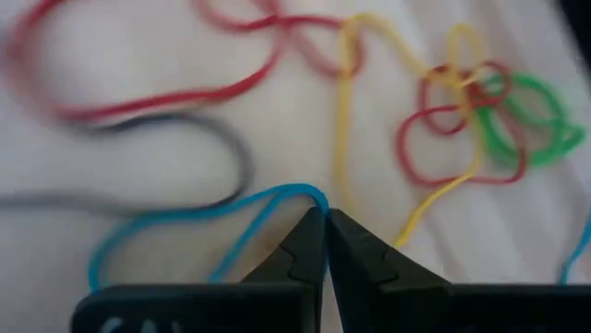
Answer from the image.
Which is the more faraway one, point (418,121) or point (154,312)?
point (418,121)

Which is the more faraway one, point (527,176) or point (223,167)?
point (527,176)

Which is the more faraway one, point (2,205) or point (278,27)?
point (278,27)

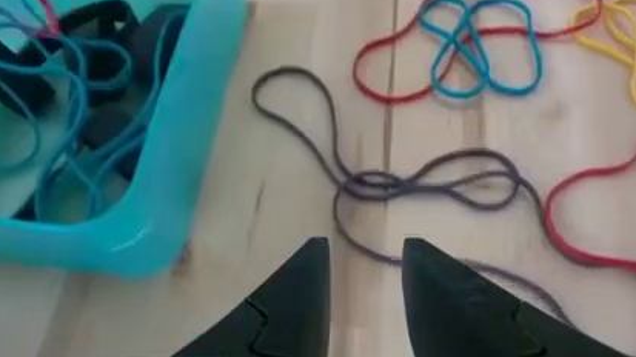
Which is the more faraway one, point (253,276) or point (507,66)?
point (507,66)

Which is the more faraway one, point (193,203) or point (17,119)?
point (17,119)

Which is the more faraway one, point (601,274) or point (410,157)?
point (410,157)

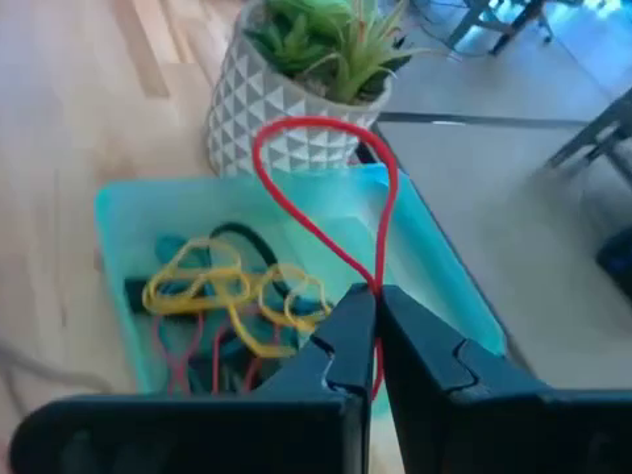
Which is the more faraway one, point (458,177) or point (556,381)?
point (458,177)

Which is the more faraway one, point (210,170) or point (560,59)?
point (560,59)

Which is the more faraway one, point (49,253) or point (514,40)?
point (514,40)

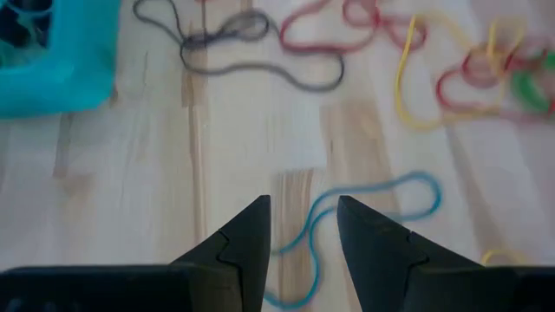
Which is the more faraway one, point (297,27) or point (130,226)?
point (297,27)

